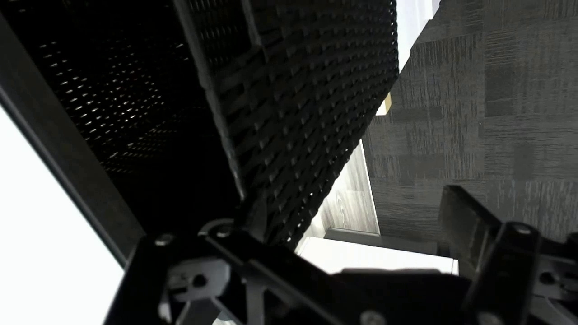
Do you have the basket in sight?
Yes.
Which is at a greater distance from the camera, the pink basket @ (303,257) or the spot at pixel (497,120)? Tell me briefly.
I don't see a pink basket.
